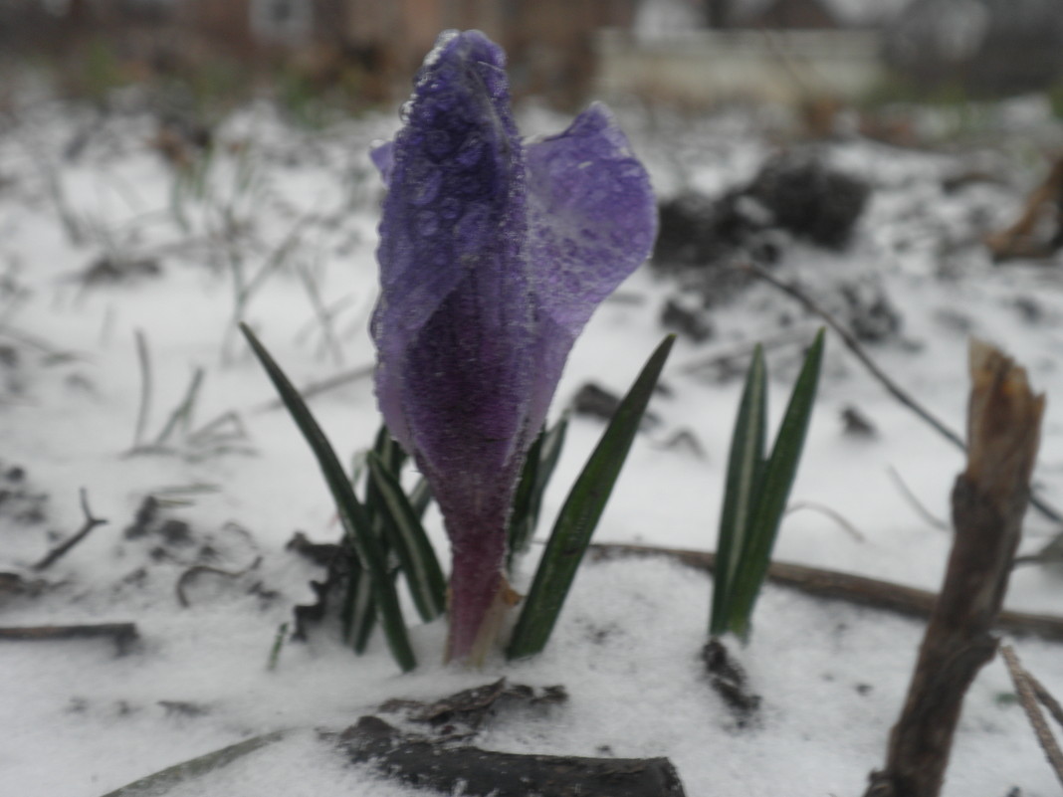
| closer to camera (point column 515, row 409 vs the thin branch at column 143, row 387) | Point column 515, row 409 |
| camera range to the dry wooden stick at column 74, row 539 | 18 centimetres |
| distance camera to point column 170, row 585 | 18 centimetres |
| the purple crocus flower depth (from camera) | 14 centimetres |
